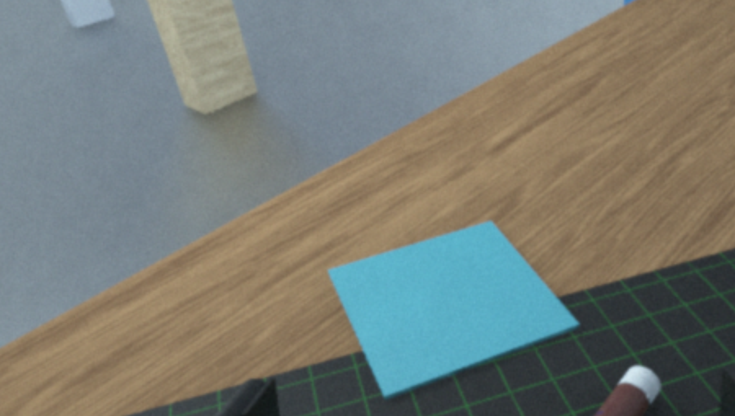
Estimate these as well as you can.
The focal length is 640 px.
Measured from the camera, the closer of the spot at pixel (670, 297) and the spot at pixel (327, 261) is the spot at pixel (670, 297).
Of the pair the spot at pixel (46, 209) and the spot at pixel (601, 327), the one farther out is the spot at pixel (46, 209).
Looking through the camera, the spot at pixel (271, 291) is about 370 millimeters away.
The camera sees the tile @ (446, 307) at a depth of 330 millimeters.
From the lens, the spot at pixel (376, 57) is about 2425 millimeters away.
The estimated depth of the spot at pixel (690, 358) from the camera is 277 millimeters.
